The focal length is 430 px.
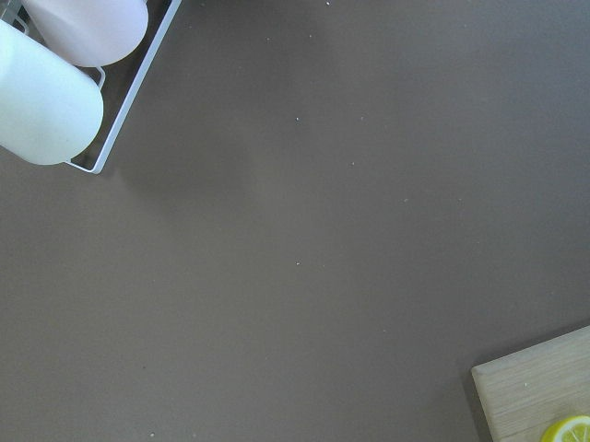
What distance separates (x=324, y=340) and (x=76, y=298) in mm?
230

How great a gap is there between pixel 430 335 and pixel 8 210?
405 millimetres

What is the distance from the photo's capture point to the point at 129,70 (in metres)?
0.39

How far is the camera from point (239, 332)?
39.6cm

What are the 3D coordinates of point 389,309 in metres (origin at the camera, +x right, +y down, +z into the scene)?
(0.088, 0.081, 0.401)

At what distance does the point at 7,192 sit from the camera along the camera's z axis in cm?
38.9

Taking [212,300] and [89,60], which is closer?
[89,60]

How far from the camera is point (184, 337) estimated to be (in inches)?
15.53

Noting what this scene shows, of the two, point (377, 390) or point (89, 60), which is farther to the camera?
point (377, 390)

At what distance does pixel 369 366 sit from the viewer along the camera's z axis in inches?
15.76

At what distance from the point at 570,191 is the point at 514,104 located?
0.322 ft

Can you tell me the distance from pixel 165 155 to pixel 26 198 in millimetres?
132

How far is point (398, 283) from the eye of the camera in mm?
402

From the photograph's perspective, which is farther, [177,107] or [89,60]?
[177,107]

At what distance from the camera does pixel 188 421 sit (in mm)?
394

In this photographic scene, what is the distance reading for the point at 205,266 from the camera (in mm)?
395

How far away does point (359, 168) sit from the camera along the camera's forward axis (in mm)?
401

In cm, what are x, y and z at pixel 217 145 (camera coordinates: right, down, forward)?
(-7.2, -7.2, 39.6)

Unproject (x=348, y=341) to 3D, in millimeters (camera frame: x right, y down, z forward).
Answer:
(50, 110, 400)

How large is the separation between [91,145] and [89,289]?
132mm

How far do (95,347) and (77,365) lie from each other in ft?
0.07
